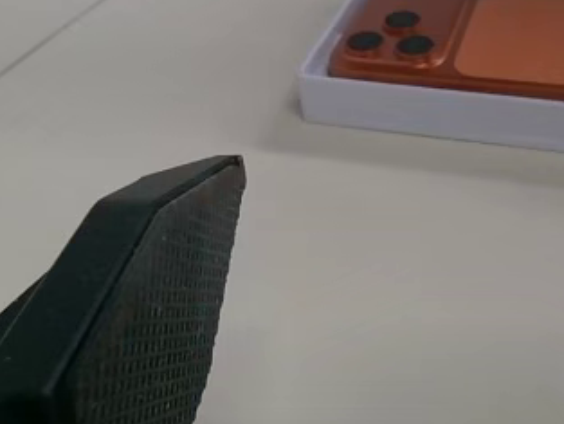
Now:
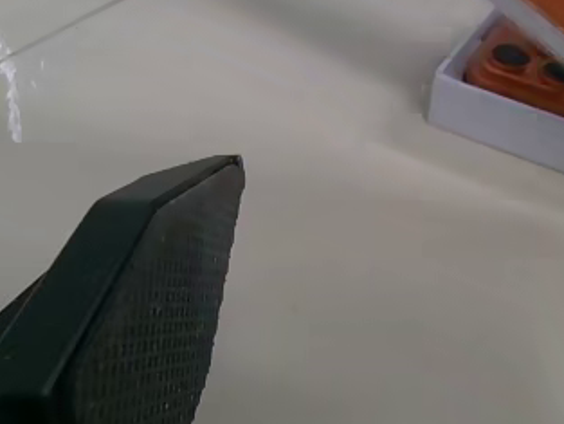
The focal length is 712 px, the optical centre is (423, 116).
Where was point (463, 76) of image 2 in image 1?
[327, 71]
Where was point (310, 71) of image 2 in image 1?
[190, 99]
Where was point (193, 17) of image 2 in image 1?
[73, 75]
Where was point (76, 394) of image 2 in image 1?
on the gripper
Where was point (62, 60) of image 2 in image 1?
out of view
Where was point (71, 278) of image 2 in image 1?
on the gripper
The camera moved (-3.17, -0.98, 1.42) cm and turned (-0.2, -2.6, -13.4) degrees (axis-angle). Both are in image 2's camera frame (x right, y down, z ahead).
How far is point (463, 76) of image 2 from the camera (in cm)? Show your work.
Same point in image 1: (327, 71)
Lens distortion: small
Without the rotation = (327, 71) rotated by (0.2, 2.6, 13.4) degrees = (373, 52)
Disparity in x = 373 - 463 = -90 px
Pixels from centre = 373 - 423 = -50 px
Depth = (focal length · move right - pixels from centre · move ahead) / disparity = (712 · (-3.17) - (-50) · 1.42) / (-90) = (-2257.04 - (-71)) / (-90) = -2186.04 / (-90) = 24.3 cm
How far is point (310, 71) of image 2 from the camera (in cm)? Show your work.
Same point in image 1: (190, 99)
Lens distortion: small
Without the rotation = (190, 99) rotated by (0.2, 2.6, 13.4) degrees = (235, 48)
Disparity in x = 235 - 310 = -75 px
Pixels from centre = 235 - 423 = -188 px
Depth = (focal length · move right - pixels from centre · move ahead) / disparity = (712 · (-3.17) - (-188) · 1.42) / (-75) = (-2257.04 - (-266.96)) / (-75) = -1990.08 / (-75) = 26.5 cm
